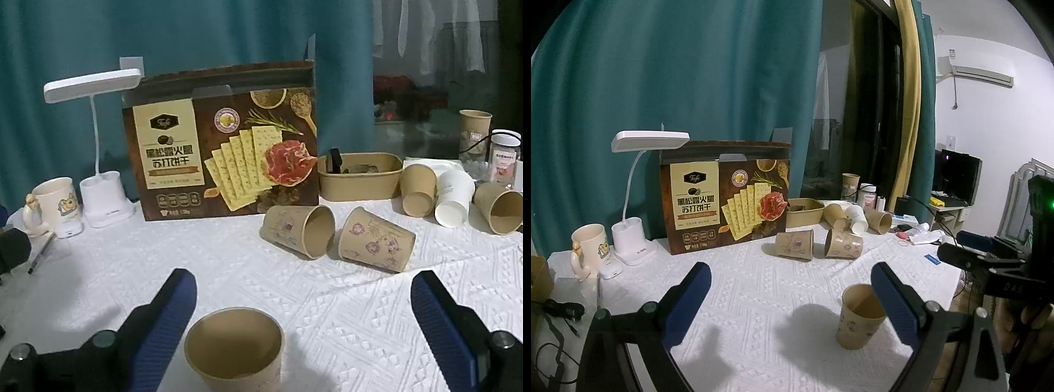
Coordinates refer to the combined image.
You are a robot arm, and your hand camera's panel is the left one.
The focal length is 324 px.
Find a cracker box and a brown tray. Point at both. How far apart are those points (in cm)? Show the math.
Cracker box: at (226, 143), depth ≈ 51.8 cm
Brown tray: at (361, 177), depth ≈ 57.8 cm
Difference in the image plane ≈ 23.7 cm
Depth difference = 57.8 - 51.8 = 6.0 cm
Straight-line distance = sqrt(difference in the image plane^2 + depth difference^2) = sqrt(23.7^2 + 6.0^2) = 24.4 cm
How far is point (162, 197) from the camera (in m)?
0.543
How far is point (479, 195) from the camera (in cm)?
48.3
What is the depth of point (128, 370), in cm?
6.2
